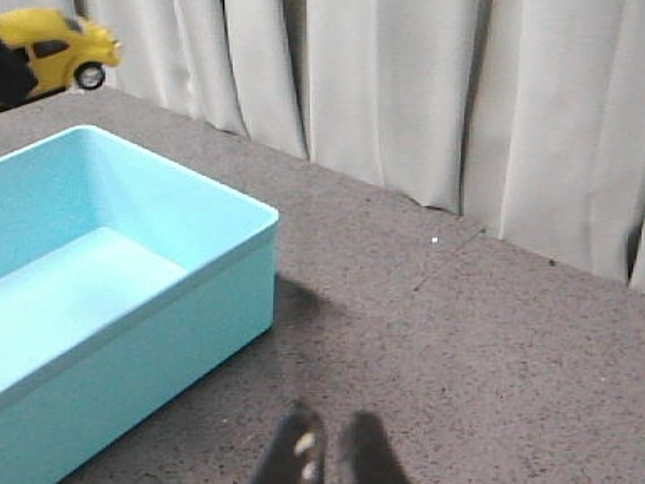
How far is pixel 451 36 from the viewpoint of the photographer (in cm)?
65.3

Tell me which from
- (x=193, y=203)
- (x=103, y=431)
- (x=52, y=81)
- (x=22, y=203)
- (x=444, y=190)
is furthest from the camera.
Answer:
(x=444, y=190)

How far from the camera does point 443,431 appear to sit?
0.54 metres

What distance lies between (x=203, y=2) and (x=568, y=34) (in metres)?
0.38

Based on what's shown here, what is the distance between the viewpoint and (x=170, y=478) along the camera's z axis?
1.686ft

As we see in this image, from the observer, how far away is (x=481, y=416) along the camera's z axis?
1.809 feet

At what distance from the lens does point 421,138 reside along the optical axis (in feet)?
2.38

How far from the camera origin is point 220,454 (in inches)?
20.78

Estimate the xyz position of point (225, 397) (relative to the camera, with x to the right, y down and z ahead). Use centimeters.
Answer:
(-6.7, 10.8, 56.9)

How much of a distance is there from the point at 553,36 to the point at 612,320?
217mm

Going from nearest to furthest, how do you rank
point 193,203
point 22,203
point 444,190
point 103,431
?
point 103,431, point 193,203, point 22,203, point 444,190

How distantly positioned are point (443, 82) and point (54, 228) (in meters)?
0.35

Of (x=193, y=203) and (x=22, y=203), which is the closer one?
(x=193, y=203)

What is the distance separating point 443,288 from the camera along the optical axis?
66.3cm

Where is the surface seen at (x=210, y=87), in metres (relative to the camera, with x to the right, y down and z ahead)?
(-0.118, -0.162, 0.865)

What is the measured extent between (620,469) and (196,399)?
28.0cm

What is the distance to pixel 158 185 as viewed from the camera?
0.66 metres

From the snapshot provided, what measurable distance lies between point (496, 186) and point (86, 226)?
36.4 cm

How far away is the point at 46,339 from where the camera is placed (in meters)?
0.62

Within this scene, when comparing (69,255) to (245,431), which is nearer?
(245,431)

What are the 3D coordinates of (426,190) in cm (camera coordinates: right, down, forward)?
(9.5, -4.8, 75.1)

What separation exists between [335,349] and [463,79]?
0.807ft

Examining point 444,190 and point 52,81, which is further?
point 444,190
